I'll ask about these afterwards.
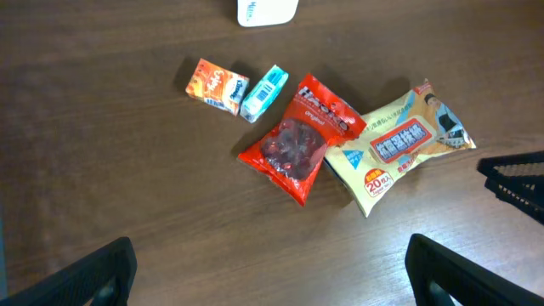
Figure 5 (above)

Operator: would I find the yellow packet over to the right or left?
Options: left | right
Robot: right
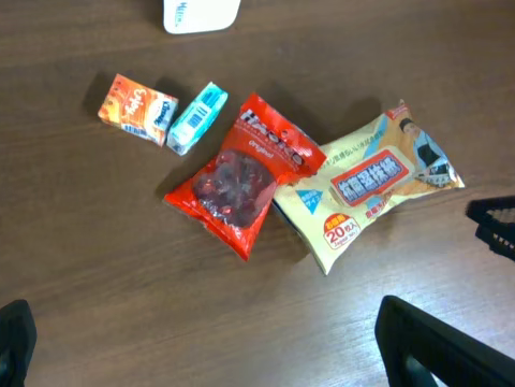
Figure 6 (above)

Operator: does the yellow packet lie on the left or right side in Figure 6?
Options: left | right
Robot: right
